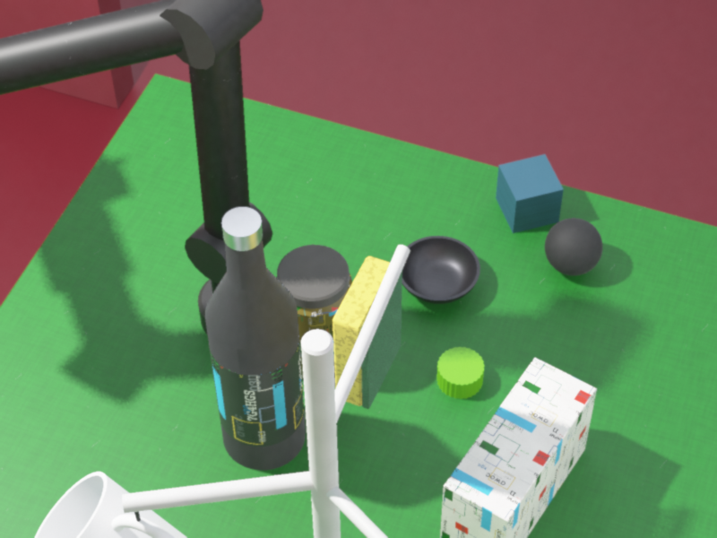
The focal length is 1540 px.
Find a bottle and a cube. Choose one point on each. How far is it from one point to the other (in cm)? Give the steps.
Bottle: pixel (254, 352), depth ~ 124.7 cm
Cube: pixel (529, 193), depth ~ 152.8 cm
Gap across the image ~ 29.1 cm
Depth gap = 152.8 - 124.7 = 28.1 cm
Straight-line distance = sqrt(gap across the image**2 + depth gap**2) = sqrt(29.1**2 + 28.1**2) = 40.5 cm
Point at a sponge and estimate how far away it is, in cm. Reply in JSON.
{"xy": [353, 326], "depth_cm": 114.9}
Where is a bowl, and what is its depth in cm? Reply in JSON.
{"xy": [440, 269], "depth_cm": 152.7}
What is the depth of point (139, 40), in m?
1.18
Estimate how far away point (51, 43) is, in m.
1.19
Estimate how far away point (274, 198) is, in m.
1.59
